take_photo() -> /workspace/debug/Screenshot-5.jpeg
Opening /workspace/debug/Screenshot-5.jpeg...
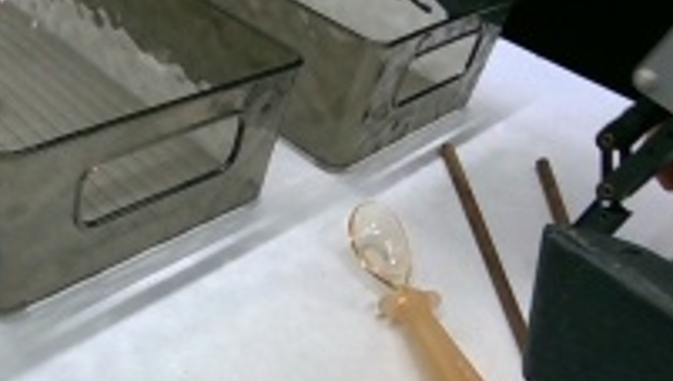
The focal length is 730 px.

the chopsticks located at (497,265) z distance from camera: 36.3 cm
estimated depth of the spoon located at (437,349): 29.8 cm
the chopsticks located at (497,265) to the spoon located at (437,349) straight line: 7.9 cm
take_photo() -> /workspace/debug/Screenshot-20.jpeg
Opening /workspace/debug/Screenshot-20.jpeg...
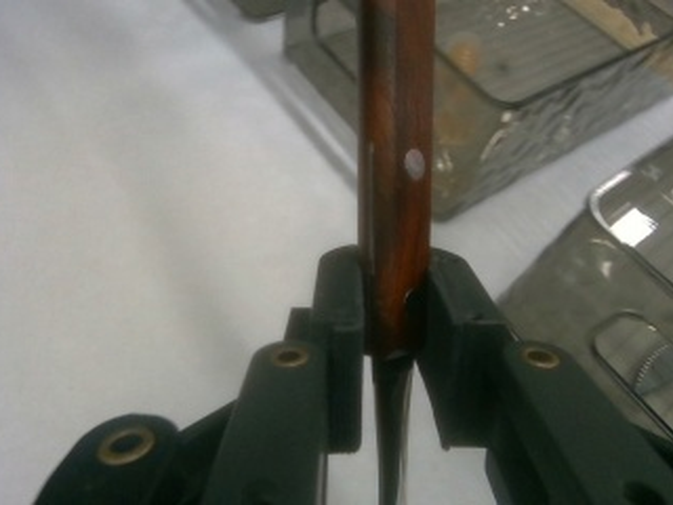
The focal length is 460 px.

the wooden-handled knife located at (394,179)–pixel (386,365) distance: 3.4 cm
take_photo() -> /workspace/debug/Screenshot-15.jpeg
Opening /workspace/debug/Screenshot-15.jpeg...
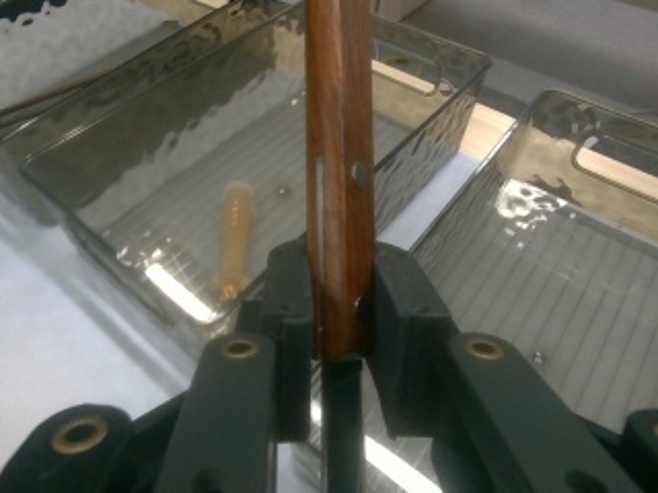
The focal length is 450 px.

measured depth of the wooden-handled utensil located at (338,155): 9.1 cm
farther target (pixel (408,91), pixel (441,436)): Pixel (408,91)
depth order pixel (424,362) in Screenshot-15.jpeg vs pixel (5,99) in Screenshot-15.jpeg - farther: Pixel (5,99) in Screenshot-15.jpeg
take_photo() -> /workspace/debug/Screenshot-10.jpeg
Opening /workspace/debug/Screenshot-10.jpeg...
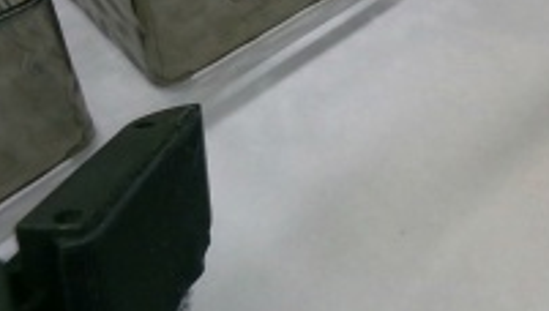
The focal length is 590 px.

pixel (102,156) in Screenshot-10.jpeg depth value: 8.5 cm
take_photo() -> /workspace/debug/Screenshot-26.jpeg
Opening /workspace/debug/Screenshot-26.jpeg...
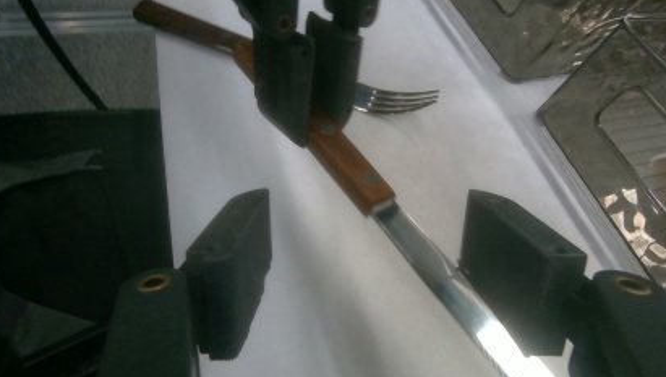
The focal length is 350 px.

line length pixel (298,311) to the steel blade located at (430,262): 8.5 cm
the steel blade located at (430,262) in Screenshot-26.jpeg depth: 9.5 cm
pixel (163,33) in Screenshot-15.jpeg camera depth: 45.1 cm
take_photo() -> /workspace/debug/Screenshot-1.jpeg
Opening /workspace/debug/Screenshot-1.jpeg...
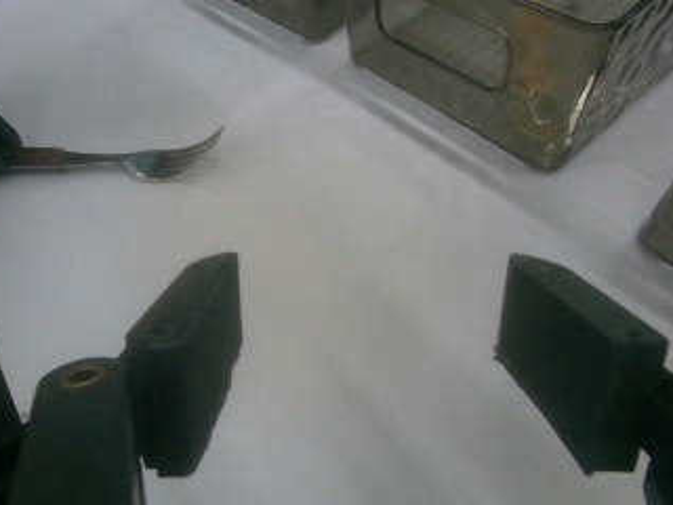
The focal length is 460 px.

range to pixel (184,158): 26.2 cm
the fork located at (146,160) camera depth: 26.3 cm
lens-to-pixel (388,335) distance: 18.9 cm
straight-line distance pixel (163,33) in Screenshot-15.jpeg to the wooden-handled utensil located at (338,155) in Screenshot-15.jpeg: 44.8 cm
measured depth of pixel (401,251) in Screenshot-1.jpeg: 21.0 cm
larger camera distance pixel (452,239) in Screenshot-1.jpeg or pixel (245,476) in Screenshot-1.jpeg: Pixel (452,239) in Screenshot-1.jpeg
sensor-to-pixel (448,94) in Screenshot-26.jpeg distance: 25.2 cm
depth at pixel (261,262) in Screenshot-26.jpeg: 8.8 cm
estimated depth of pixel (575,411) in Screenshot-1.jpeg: 7.7 cm
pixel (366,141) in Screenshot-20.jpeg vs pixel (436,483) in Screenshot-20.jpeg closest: Pixel (366,141) in Screenshot-20.jpeg
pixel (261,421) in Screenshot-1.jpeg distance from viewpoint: 17.5 cm
